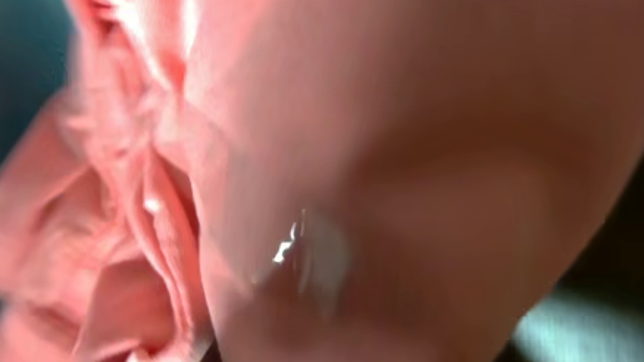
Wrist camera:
Along the camera's viewing axis, pixel column 500, row 140 is 8 centimeters out.
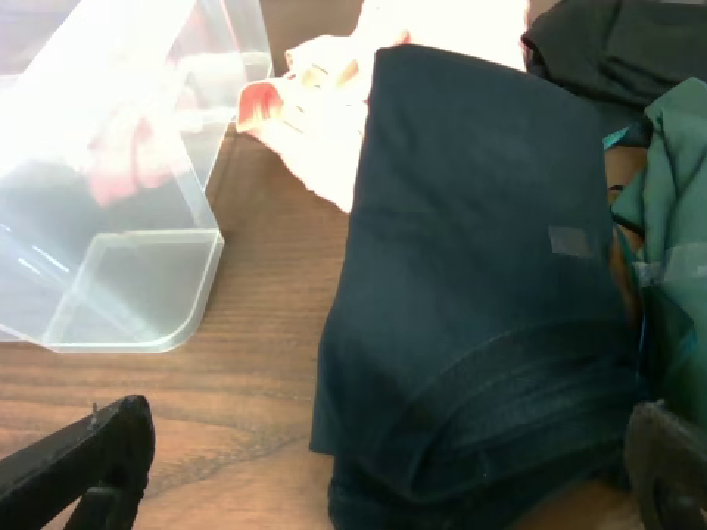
Along the camera's viewing axis, pixel column 672, row 471 is 8 centimeters out.
